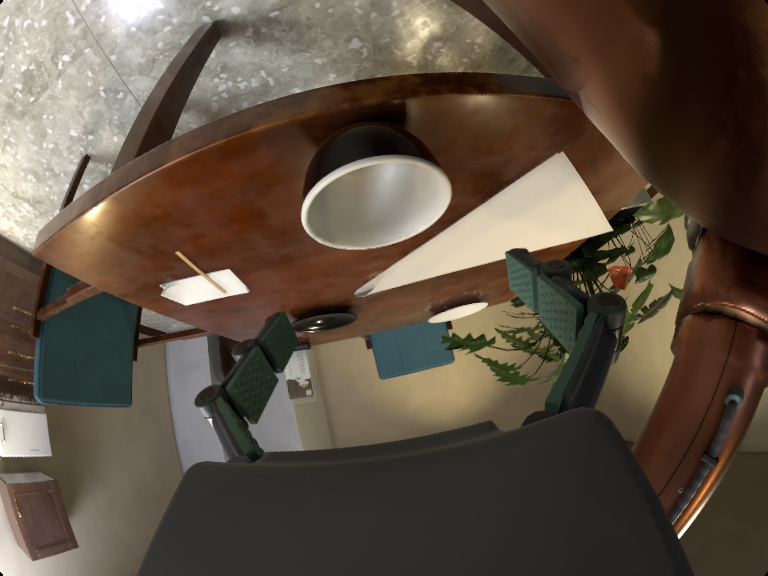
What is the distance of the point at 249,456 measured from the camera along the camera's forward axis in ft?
0.235

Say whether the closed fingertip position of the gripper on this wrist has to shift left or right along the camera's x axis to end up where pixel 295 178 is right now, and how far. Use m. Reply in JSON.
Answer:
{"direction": "left", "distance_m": 0.082}

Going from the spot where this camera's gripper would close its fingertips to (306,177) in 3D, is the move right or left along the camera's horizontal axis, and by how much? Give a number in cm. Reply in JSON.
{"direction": "left", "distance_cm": 5.6}

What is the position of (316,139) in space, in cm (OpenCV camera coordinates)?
(-5.0, -11.0, 19.0)

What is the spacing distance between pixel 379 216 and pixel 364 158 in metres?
0.098

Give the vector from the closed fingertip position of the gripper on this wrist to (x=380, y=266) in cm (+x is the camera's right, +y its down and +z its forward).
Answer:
(-1.2, -4.1, 28.0)

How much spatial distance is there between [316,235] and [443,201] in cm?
9.3

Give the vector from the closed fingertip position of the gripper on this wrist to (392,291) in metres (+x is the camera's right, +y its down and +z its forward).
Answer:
(0.011, 0.000, 0.417)

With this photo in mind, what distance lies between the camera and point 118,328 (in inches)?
30.65

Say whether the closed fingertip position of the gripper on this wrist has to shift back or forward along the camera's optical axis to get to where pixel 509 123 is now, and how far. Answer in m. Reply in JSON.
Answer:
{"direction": "forward", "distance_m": 0.034}

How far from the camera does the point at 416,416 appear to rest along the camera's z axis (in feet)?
11.507

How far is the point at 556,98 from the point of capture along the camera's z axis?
0.175 meters

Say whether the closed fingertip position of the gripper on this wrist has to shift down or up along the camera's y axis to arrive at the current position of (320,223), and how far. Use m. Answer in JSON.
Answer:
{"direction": "up", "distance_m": 0.055}

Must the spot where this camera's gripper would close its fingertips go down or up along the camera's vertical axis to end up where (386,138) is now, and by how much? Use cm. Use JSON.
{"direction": "up", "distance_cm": 9.2}

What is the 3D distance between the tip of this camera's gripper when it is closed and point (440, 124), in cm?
14.4

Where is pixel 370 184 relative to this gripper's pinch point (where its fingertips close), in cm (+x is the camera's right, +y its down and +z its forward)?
(-1.8, -9.5, 6.4)

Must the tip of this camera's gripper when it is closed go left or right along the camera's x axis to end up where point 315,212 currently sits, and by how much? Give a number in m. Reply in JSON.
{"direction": "left", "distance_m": 0.057}

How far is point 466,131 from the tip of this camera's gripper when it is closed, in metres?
0.157

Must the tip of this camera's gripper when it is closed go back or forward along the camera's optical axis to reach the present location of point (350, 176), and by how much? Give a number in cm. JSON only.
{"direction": "forward", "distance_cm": 5.6}

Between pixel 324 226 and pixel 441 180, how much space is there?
0.092 metres
